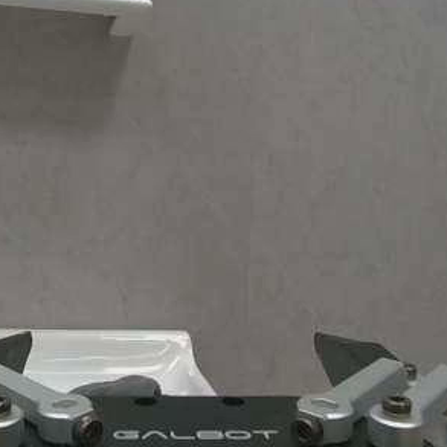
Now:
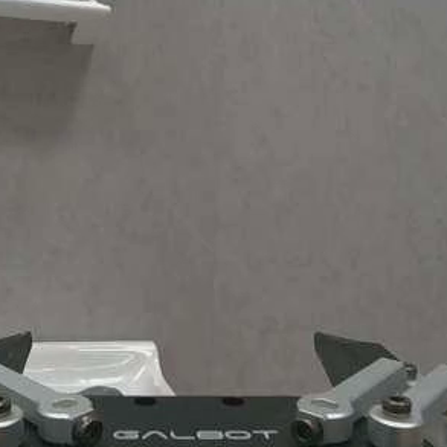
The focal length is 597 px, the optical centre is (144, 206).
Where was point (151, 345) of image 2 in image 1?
[185, 334]
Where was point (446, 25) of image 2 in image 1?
out of view
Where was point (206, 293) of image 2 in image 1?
[240, 284]
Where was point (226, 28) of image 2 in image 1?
[265, 19]
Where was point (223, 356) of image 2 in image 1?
[255, 346]
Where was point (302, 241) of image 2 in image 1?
[336, 234]
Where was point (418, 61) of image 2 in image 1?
out of view
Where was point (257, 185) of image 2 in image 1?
[292, 178]
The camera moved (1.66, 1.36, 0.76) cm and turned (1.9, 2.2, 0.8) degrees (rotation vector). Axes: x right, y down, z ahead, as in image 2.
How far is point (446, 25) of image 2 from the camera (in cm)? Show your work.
Same point in image 1: out of view, so can't triangulate
Estimated depth ≈ 83.0 cm
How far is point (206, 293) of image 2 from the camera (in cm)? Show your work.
Same point in image 1: (240, 284)
Lens distortion: small
With the camera's turn undone = (240, 284) rotated by (-1.9, -2.2, -0.8) degrees = (218, 303)
Shift in x = 218 − 206 = 12 px
Pixels from centre = 218 − 144 = 74 px
Depth = (focal length × move right − pixels from centre × move ahead) / shift = (597 × 1.66 − 74 × 0.76) / 12 = (991.02 − 56.24) / 12 = 934.78 / 12 = 77.9 cm
